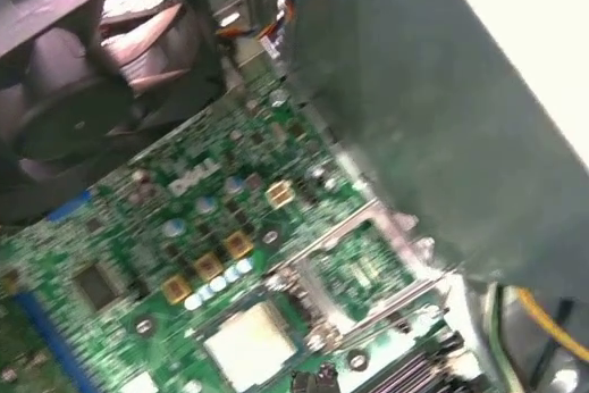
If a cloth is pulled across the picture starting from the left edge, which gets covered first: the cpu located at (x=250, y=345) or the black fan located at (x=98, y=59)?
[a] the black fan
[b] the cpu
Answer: a
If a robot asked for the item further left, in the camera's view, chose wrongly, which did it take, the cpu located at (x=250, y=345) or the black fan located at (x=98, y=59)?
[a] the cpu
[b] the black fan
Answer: a
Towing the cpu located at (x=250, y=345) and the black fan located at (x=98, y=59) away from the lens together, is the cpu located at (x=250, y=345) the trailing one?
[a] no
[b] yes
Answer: a
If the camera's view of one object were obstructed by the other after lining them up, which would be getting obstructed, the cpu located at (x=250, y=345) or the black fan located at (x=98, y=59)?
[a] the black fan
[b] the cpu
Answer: b
